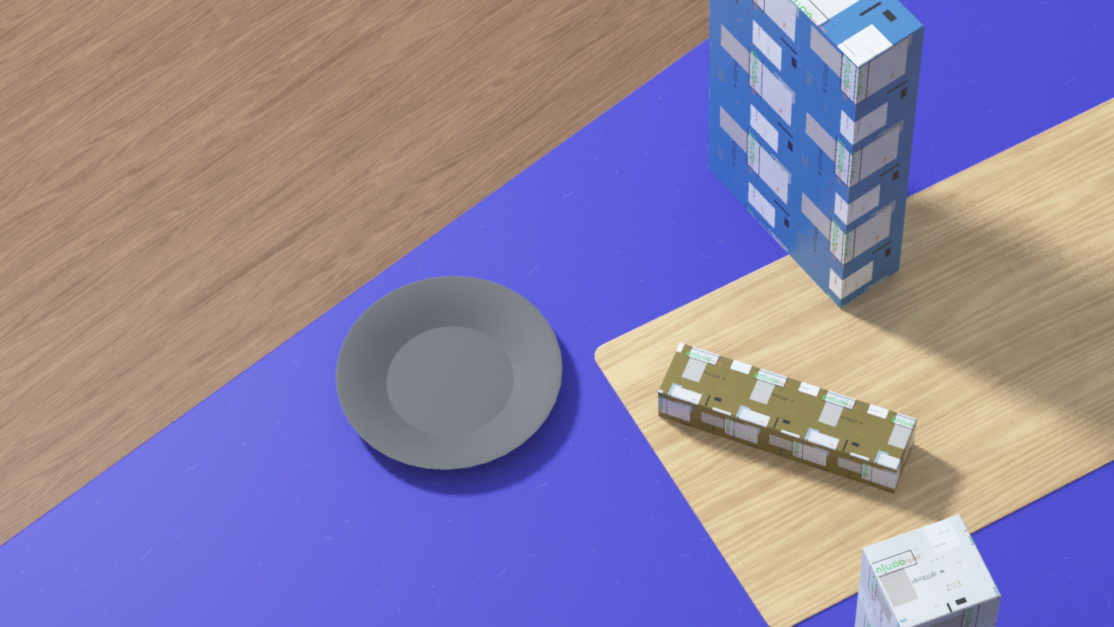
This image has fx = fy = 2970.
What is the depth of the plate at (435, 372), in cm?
232.3
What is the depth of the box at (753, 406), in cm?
226.5
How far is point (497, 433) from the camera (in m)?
2.295
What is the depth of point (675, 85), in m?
2.483
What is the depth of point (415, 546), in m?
2.257
